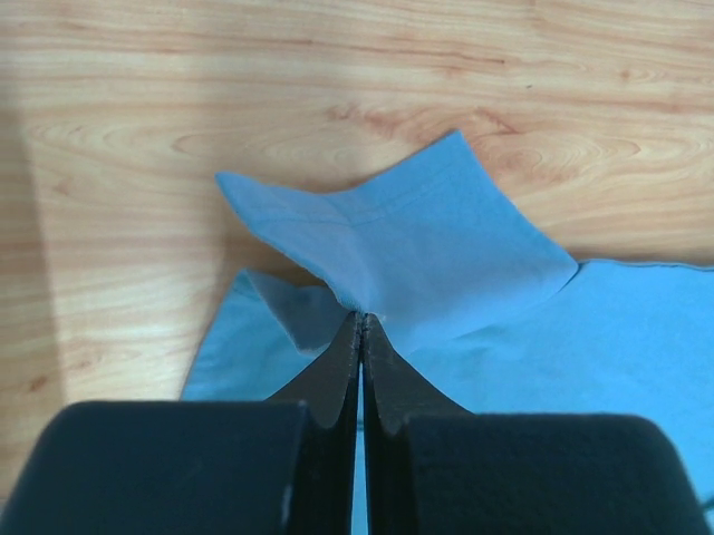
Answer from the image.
How far do you reckon the surface at (534, 457) is from the surface at (438, 125)?
1) 26.1 centimetres
2) 50.5 centimetres
3) 13.5 centimetres
1
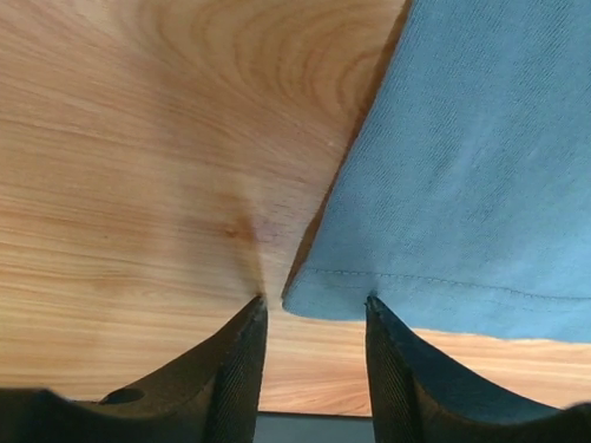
How far do you reckon the surface at (565, 216) is from the surface at (115, 123)?
1) 105.1 centimetres
2) 50.8 centimetres
3) 11.9 centimetres
4) 24.6 centimetres
3
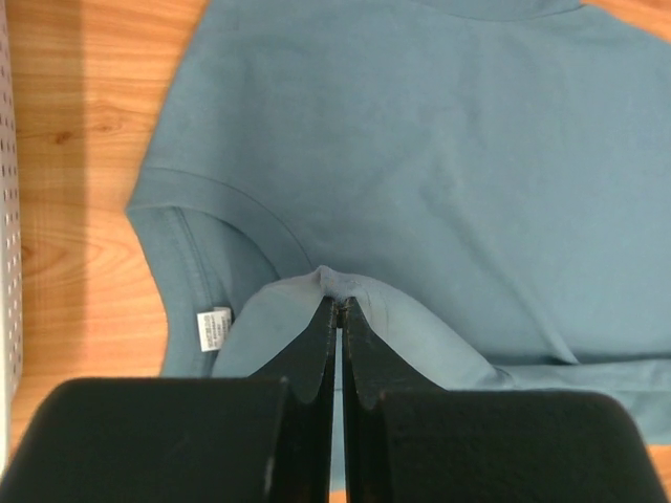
How far do you reckon the surface at (341, 314) is from the surface at (219, 239)?
1) 15.4 centimetres
2) 8.1 centimetres
1
